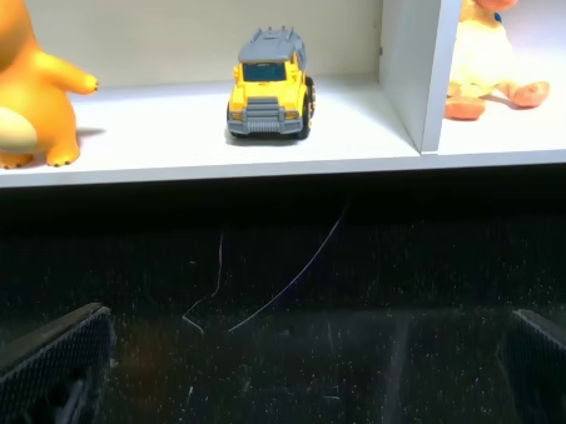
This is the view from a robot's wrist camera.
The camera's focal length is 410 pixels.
As far as I can tell, the yellow truck located at (269,83) is 0.309 metres from the camera.
From the lens, the surface at (478,93) is about 0.367 metres away.
The surface at (542,180) sits 0.440 metres from the camera.
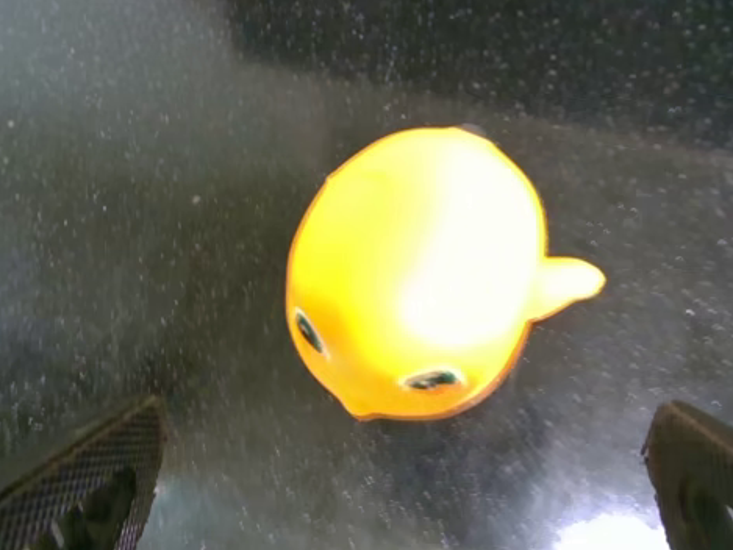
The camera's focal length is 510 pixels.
As far as I can tell, the surface at (97,325) is 0.261 metres from the camera.
From the lens, the surface at (672,139) is about 0.235 metres away.
The surface at (194,146) sits 0.281 metres from the camera.
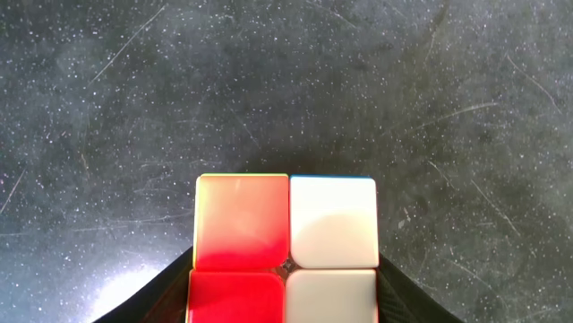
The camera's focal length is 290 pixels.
As far as I can tell, the surface at (329,208) is 0.090 metres from the camera.
From the lens, the surface at (132,74) is about 0.134 metres away.
The surface at (438,275) sits 0.133 metres from the camera.
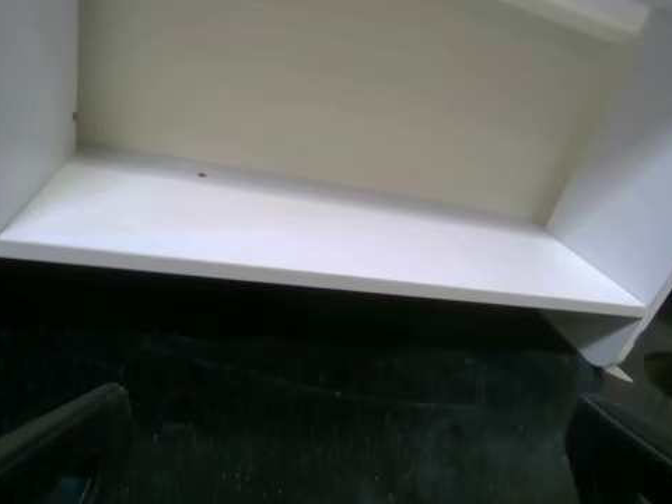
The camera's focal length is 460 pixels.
As far as I can tell, the surface at (388,221) is 0.455 metres from the camera.
From the lens, the white shelf located at (312,238) is about 0.376 metres away.
The surface at (486,153) sits 0.538 metres from the camera.
